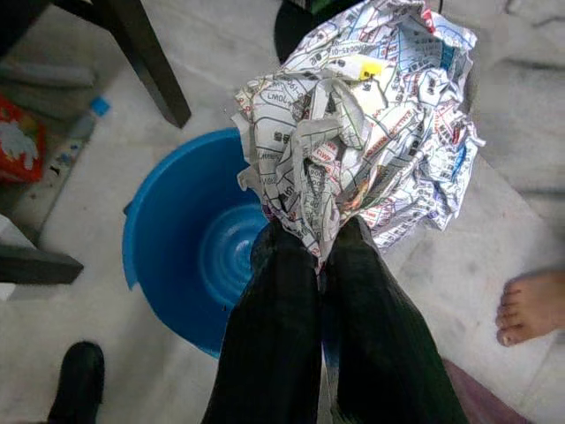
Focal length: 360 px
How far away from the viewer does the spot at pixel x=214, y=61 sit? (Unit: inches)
28.6 inches
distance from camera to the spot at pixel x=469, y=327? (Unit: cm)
64.8 centimetres
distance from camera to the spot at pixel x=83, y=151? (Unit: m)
0.683 metres
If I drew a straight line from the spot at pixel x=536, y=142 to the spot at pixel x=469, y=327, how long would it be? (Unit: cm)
39.4 centimetres
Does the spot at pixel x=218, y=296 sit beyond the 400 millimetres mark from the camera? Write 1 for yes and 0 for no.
1
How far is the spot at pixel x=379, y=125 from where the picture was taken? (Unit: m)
0.094 metres
